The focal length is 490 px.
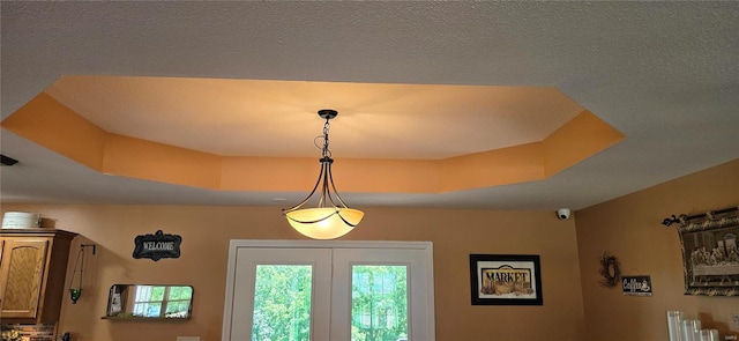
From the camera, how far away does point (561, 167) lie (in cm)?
314

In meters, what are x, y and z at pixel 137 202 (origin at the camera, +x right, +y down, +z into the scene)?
(-2.06, 0.29, 4.38)

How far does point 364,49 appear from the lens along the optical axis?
1.54 metres

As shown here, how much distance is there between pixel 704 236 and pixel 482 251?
6.17 ft

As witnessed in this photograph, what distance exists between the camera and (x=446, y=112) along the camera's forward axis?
2.79 meters

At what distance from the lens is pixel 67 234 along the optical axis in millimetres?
4285

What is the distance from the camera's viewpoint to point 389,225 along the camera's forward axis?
4.56m

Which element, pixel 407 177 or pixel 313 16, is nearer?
pixel 313 16

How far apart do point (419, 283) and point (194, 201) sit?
2.14 metres

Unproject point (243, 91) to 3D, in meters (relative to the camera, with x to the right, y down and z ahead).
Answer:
(-0.65, -0.40, 2.52)

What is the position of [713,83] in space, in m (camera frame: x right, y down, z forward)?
(1.26, -0.32, 1.80)

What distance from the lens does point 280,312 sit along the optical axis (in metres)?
4.37

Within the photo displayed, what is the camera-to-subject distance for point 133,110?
9.11 ft

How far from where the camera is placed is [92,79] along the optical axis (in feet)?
7.68

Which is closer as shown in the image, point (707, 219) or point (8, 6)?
point (8, 6)

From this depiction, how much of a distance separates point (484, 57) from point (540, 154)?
1.98m

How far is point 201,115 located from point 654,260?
3.26 metres

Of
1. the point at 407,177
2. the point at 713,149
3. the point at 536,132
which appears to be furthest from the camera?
the point at 407,177

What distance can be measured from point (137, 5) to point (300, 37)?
0.44 metres

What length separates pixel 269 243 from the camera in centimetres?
448

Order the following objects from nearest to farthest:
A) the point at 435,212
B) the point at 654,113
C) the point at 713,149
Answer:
the point at 654,113 < the point at 713,149 < the point at 435,212

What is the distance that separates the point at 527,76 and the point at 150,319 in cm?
390

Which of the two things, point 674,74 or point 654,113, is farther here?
point 654,113
